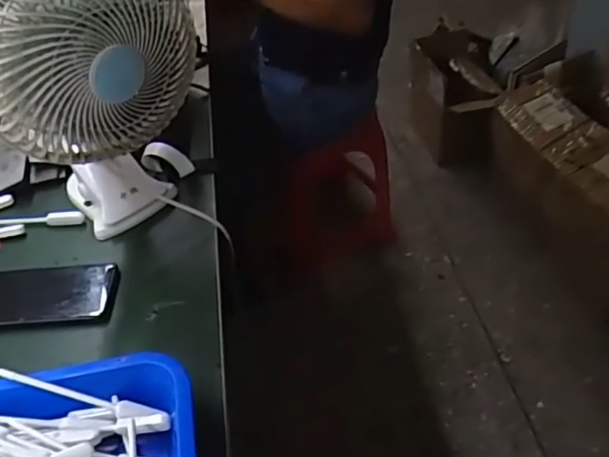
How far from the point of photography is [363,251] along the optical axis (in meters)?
1.424

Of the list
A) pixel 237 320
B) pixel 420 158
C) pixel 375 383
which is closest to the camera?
pixel 375 383

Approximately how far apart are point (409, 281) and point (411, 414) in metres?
0.341

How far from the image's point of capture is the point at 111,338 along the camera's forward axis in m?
0.556

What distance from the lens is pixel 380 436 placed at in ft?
4.237

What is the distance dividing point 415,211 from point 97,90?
1.264 meters

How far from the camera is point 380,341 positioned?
4.453 feet

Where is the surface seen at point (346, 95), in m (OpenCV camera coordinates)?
(0.091, -0.287, 1.233)

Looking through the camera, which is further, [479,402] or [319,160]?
[319,160]

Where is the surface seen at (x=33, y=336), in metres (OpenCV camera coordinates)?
(-0.272, 0.108, 0.571)

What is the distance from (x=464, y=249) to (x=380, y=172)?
0.379 m

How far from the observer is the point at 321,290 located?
143.4 centimetres

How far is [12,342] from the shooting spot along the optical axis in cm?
56.9

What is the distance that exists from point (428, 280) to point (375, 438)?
415 mm

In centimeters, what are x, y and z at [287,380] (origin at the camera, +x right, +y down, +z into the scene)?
(-4.5, 39.4, 147.3)

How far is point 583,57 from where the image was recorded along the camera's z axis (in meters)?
1.700

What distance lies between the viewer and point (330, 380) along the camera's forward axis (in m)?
1.391

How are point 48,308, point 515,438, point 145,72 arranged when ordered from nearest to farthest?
point 145,72
point 48,308
point 515,438

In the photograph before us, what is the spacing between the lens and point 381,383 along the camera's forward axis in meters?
1.308

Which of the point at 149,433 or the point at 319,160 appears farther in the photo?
the point at 319,160

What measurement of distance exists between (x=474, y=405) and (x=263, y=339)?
1.838 feet

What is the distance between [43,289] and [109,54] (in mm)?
287

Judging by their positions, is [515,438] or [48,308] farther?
[515,438]
